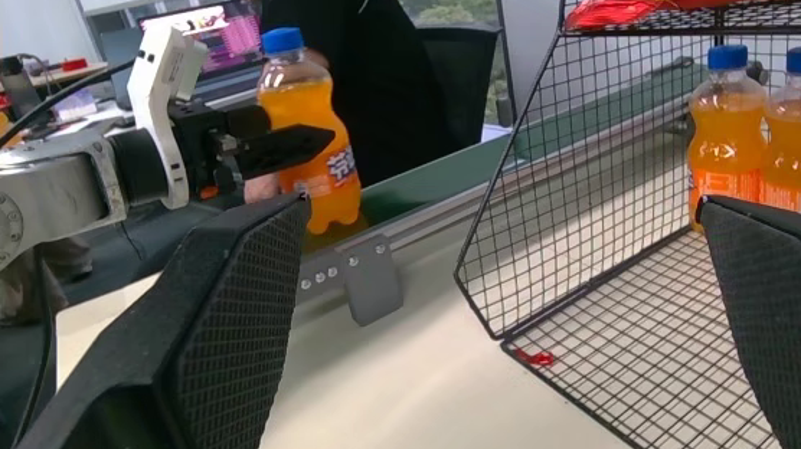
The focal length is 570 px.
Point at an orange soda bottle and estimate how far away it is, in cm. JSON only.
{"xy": [728, 104], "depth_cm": 42.9}
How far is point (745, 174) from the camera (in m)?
0.43
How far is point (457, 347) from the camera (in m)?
0.41
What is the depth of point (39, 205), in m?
0.32
